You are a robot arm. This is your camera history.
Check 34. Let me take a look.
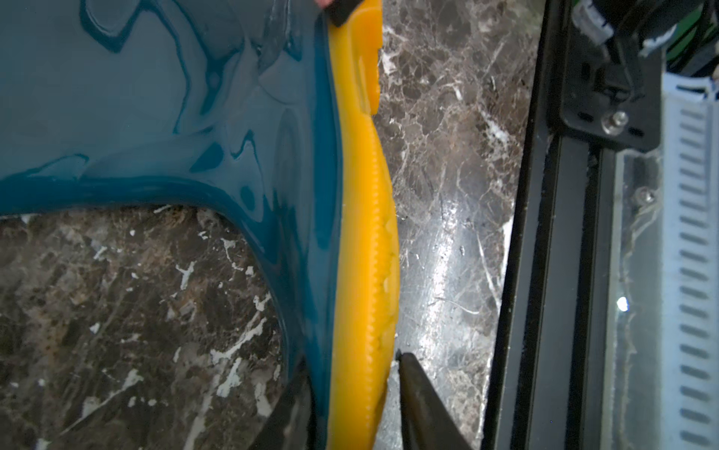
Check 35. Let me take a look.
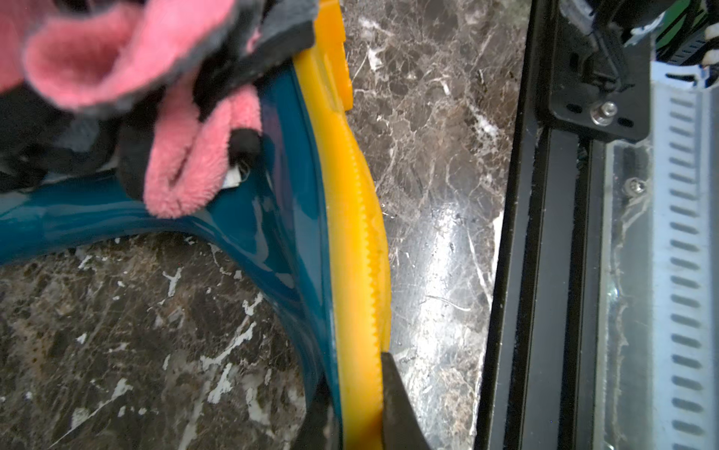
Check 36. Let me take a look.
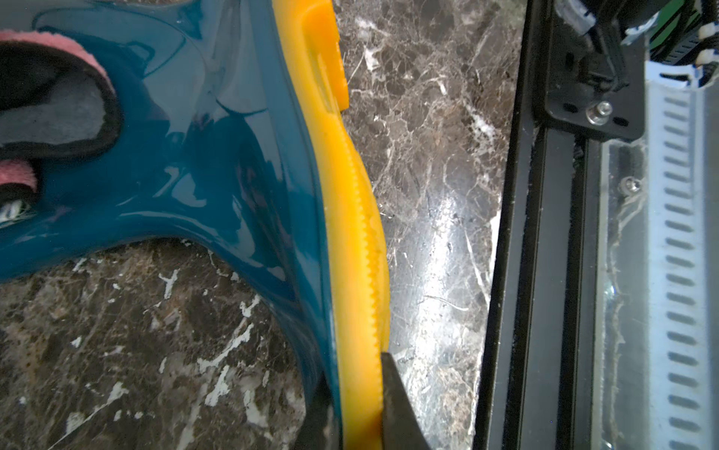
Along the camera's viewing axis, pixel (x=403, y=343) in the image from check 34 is 14.6 cm out.
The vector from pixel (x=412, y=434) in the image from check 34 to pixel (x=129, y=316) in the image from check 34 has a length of 16.1 cm.
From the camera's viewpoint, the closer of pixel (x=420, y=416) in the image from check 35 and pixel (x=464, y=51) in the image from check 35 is pixel (x=420, y=416) in the image from check 35.
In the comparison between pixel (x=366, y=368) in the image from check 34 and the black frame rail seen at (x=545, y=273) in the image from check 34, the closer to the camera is pixel (x=366, y=368) in the image from check 34.
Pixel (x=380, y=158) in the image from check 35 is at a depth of 16.7 cm.
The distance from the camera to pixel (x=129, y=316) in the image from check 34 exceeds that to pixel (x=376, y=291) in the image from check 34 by 7.4 cm.
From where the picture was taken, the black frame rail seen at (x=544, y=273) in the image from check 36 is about 15.5 cm away.
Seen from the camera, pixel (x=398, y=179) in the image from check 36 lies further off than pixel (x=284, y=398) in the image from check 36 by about 2.9 cm.
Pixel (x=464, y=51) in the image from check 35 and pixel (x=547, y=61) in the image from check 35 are 5.7 cm apart.
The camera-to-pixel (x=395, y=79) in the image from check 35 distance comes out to 17.9 cm.
